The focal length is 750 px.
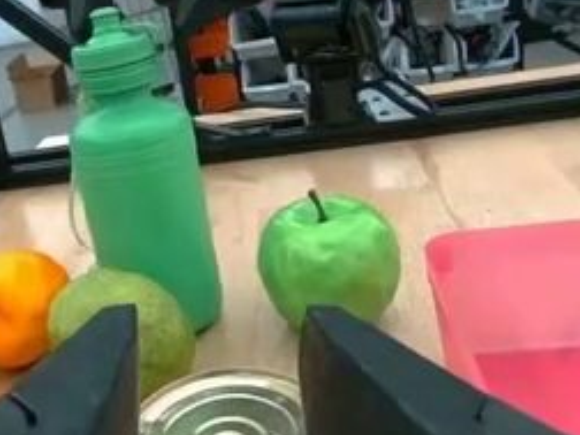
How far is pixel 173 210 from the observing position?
43.4 centimetres

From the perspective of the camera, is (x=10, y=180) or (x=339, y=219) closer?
(x=339, y=219)

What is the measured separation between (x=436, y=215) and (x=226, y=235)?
15.8cm

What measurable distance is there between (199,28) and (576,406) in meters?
0.268

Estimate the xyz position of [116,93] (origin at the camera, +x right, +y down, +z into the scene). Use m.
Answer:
(-0.101, -0.072, 0.418)

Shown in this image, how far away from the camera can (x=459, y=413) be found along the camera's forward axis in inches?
2.95

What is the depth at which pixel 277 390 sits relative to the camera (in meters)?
0.331

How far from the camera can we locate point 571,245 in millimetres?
390

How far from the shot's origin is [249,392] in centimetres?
33.1

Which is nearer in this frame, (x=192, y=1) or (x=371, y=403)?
(x=371, y=403)

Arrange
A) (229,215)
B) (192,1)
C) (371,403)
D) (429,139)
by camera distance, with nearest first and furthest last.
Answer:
(371,403) < (192,1) < (229,215) < (429,139)

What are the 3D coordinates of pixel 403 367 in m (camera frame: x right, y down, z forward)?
(0.012, 0.016, 0.085)

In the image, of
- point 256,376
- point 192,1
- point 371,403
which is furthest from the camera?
point 192,1

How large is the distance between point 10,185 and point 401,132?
0.410 meters

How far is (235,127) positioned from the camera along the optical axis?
0.790m

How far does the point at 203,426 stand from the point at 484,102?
1.782ft

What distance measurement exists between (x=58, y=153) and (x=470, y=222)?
0.450 meters

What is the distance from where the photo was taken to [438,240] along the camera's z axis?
0.383 meters

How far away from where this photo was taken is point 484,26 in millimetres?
2345

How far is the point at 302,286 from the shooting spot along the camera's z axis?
41.1cm

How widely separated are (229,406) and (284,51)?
0.456 m

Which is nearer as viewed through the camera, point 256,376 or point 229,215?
point 256,376

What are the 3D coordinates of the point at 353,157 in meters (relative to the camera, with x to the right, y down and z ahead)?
(0.055, -0.057, 0.726)
